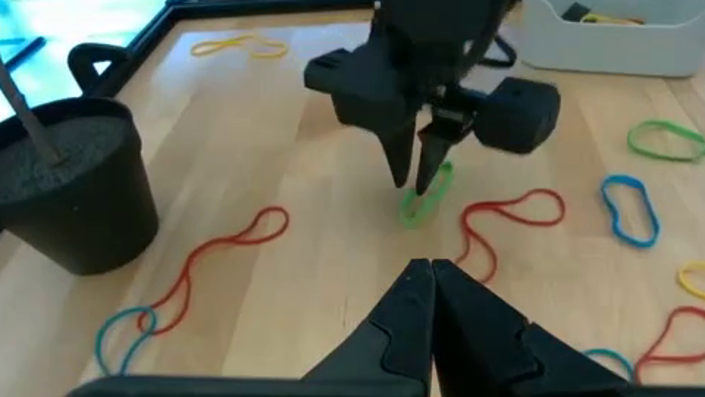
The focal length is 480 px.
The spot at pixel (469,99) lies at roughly 31.6 centimetres from the camera.
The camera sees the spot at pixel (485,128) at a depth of 29.8 centimetres.
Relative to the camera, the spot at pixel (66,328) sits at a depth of 34.4 centimetres.
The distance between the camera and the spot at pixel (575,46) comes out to 48.2 centimetres.
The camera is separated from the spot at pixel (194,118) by 52.6 centimetres.
